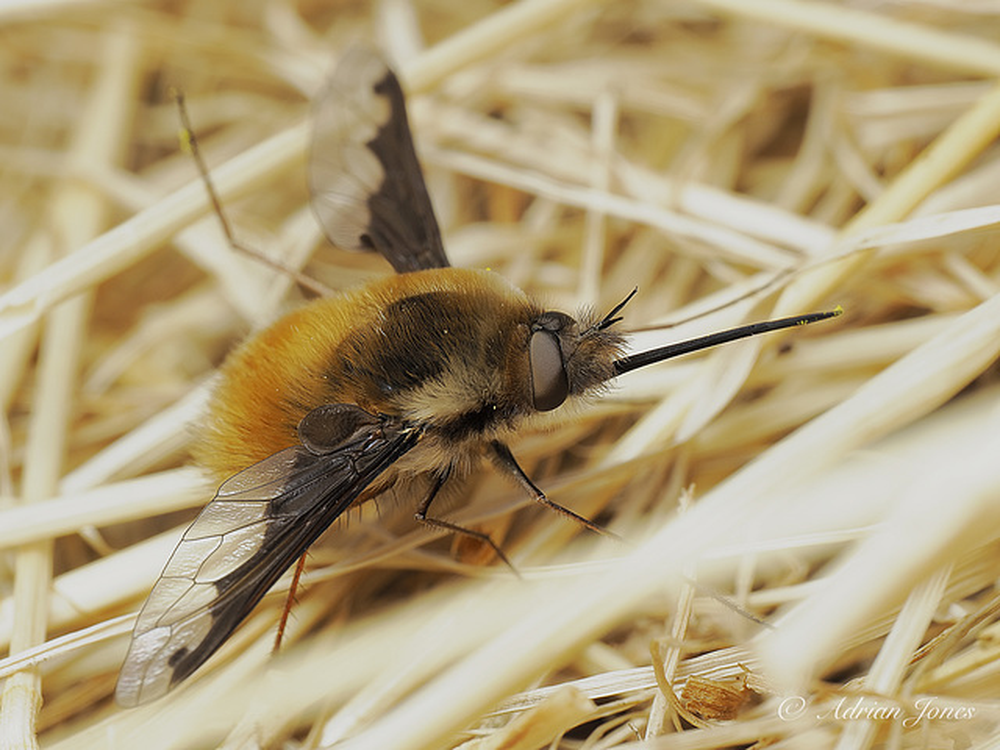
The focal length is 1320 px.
(1) Give me the range from the camera to the surface at 549,152.
Solution: 0.049 meters
(2) What's the z-distance of the bee fly from the camera?
Solution: 0.035 meters
(3) depth from camera for the surface at 224,607
Solution: 0.032 meters
(4) What's the z-distance of the surface at 214,180 from the camera?
Solution: 0.042 meters
(5) dist the bee fly near 366,386 to the surface at 924,263?
Solution: 0.019 meters
(6) Length of the straight line joining the surface at 214,180 and the surface at 224,607?
Solution: 0.016 meters
(7) I'd like the distance from the camera to the surface at 924,263.
Solution: 0.042 meters
